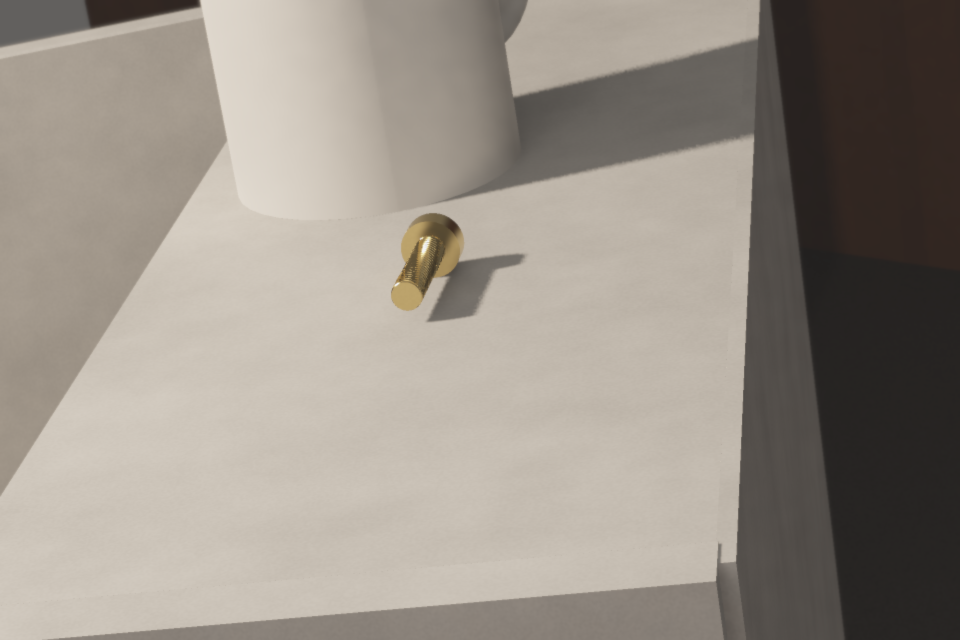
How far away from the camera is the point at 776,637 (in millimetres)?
608

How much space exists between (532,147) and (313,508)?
0.24 metres

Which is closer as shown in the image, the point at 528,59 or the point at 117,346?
the point at 117,346

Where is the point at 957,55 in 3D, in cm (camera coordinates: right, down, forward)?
(81.1, -44.9, 454.3)

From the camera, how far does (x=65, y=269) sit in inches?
39.52

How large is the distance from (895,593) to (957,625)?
0.13 meters

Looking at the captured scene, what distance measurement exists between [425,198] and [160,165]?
287 mm

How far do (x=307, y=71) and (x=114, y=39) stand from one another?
0.910 feet

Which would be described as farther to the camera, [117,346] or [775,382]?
[775,382]

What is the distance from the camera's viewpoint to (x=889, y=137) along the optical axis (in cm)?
470.7

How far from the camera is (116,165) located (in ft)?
3.27

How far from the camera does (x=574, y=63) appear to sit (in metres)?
0.85

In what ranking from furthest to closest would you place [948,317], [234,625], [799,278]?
[948,317]
[799,278]
[234,625]

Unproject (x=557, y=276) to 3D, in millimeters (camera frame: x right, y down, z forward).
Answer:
(19, -11, 665)

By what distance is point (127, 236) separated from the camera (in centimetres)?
100.5

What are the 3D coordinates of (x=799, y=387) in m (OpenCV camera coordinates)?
(0.105, 0.022, 0.881)

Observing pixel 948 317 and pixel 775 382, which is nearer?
pixel 775 382

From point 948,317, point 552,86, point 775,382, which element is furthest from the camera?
point 948,317

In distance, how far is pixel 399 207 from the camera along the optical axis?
732 mm

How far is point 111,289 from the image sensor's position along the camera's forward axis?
1010mm

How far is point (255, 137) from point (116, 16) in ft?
17.92

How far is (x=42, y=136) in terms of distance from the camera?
3.235ft

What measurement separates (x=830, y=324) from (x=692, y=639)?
4.10 metres
